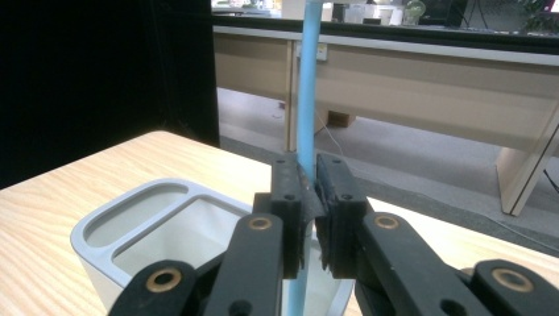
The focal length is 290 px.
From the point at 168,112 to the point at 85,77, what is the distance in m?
0.365

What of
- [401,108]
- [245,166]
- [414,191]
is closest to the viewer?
[245,166]

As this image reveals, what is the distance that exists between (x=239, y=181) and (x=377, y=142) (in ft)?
5.461

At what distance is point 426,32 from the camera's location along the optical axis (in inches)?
31.00

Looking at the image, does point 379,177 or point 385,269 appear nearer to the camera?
point 385,269

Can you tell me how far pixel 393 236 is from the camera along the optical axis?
0.065 meters

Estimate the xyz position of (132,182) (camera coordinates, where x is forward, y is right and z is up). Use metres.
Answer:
(0.394, -0.202, -0.034)

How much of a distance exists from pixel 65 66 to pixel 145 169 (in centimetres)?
81.4

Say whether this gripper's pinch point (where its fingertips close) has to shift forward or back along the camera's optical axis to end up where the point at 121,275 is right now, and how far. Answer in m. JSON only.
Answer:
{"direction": "forward", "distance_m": 0.019}

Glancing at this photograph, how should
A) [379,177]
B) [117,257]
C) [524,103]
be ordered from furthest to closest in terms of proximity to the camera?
[379,177]
[524,103]
[117,257]

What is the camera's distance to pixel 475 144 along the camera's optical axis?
6.281 ft

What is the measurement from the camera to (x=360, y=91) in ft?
4.500

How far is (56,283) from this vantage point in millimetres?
254

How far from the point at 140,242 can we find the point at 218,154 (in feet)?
1.019

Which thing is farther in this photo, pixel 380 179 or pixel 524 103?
pixel 380 179

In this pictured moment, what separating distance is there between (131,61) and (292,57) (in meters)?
0.737

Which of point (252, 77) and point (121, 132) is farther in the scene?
point (252, 77)

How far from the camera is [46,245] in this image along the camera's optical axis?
0.956ft

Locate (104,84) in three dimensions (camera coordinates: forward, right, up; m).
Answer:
(1.088, -0.666, 0.279)

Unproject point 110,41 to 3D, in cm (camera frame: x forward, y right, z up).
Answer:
(106.5, -63.3, 43.6)

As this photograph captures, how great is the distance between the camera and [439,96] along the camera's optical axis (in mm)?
1206

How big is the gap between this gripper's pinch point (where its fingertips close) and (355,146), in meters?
1.800

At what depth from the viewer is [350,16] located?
4.792 ft

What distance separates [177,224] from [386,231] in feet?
0.497

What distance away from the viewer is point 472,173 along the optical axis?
62.91 inches

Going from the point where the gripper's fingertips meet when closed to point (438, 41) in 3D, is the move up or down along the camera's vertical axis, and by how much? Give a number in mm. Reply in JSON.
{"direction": "up", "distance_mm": 325}

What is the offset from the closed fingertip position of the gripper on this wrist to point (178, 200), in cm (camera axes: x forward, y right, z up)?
(6.9, -7.2, -2.1)
